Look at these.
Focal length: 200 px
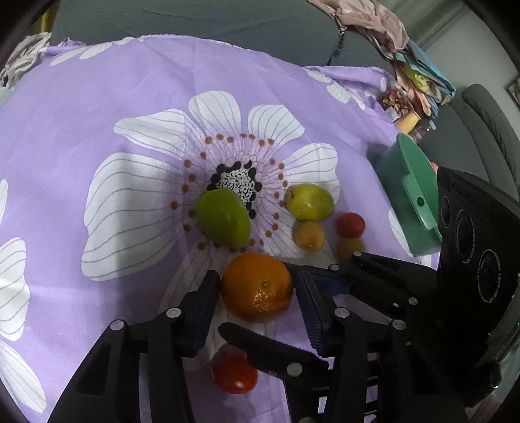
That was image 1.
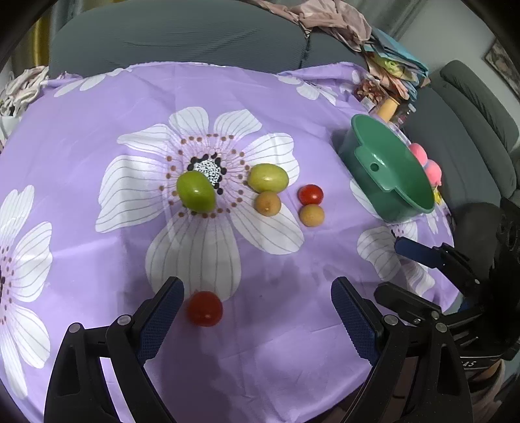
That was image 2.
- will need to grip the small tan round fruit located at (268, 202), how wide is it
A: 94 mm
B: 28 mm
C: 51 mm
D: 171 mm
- B
